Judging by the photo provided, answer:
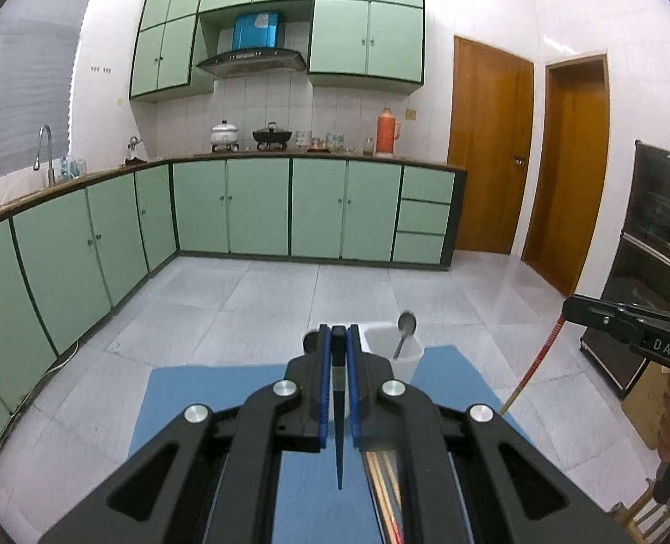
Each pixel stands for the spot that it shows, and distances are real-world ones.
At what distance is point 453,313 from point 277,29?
2362 millimetres

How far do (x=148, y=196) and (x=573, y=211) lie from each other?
3303 millimetres

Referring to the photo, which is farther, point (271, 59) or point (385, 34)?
point (271, 59)

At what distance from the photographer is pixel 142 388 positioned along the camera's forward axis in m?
0.870

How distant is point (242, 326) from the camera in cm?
133.7

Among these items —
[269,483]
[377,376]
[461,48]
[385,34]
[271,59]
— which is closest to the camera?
[269,483]

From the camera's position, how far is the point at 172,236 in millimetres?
1912

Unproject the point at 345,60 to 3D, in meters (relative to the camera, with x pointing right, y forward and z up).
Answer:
(0.066, 1.493, 1.384)

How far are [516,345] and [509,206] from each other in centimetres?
165.2

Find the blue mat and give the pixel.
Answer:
(225, 402)

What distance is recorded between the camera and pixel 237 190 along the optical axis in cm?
181.7

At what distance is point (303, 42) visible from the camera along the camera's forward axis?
177.3cm

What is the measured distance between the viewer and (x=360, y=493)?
0.258 metres

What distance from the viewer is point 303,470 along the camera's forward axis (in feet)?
0.936

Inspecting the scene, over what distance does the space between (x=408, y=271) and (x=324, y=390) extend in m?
2.011

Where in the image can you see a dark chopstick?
(339, 429)

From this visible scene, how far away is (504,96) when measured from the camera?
1.867 metres

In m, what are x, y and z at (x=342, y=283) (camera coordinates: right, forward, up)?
(0.050, 1.802, -0.070)

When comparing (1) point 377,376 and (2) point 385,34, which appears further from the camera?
(2) point 385,34
